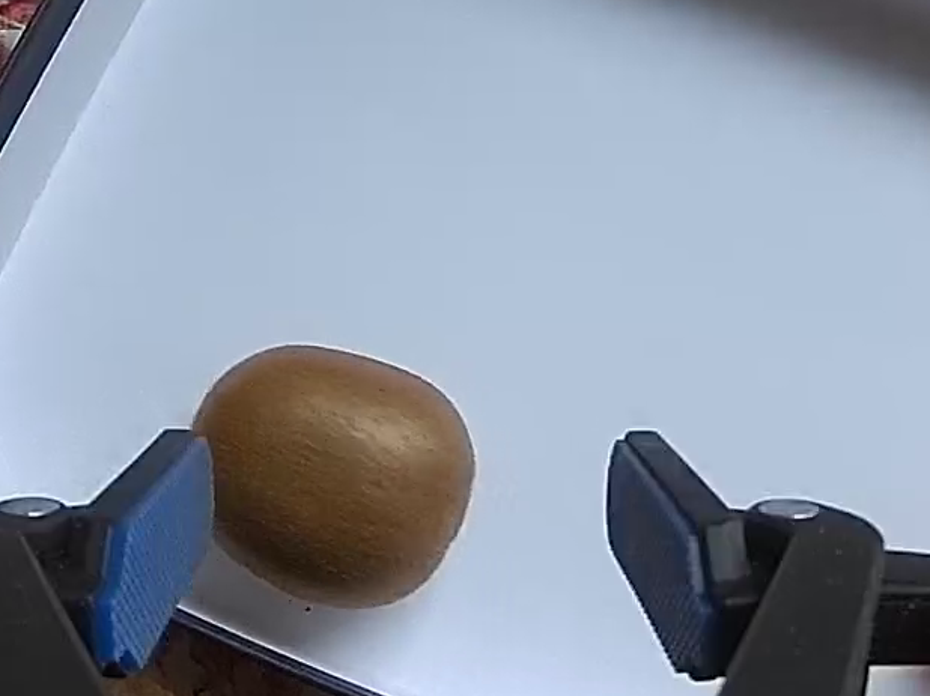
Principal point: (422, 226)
How many cm is the kiwi from the camera along each axis? The axes are x right, y down, z forward; give signed x, y, z.
(-1.6, 5.2, 20.4)
